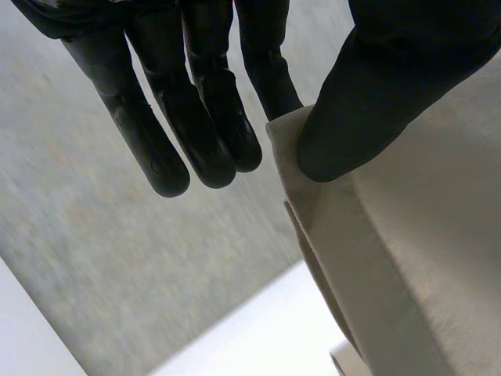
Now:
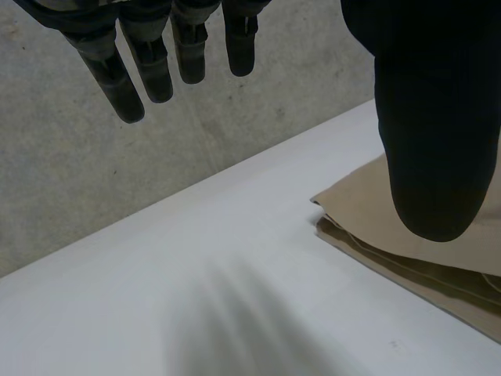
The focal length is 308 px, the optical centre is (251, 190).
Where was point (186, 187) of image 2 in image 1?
[269, 282]
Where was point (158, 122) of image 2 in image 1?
[239, 233]
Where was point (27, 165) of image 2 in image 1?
[148, 287]
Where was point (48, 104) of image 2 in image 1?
[159, 237]
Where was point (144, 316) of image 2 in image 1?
out of view
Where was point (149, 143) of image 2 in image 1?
[235, 252]
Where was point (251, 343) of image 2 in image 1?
out of view
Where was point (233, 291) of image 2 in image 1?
out of view
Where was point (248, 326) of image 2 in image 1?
out of view
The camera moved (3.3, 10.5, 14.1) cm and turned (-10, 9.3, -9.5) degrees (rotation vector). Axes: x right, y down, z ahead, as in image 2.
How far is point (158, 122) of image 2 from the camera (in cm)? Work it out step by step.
Same point in image 1: (239, 233)
Lens distortion: small
Corrected for the turn = (239, 233) rotated by (10, -9.3, 9.5) degrees = (186, 173)
Disparity in y = 173 − 122 = 51 px
Pixels from centre = 173 − 190 = -17 px
Depth = (focal length × move down − pixels from centre × move ahead) / disparity = (308 × 10.5 − (-17) × 14.1) / 51 = (3234 − (-239.7)) / 51 = 3473.7 / 51 = 68.1 cm
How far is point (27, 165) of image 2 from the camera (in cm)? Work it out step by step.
Same point in image 1: (148, 287)
Lens distortion: small
Corrected for the turn = (148, 287) rotated by (10, -9.3, 9.5) degrees = (83, 213)
Disparity in x = 83 − 27 = 56 px
Pixels from centre = 83 − 251 = -168 px
Depth = (focal length × move right − pixels from centre × move ahead) / disparity = (308 × 3.3 − (-168) × 14.1) / 56 = (1016.4 − (-2368.8)) / 56 = 3385.2 / 56 = 60.4 cm
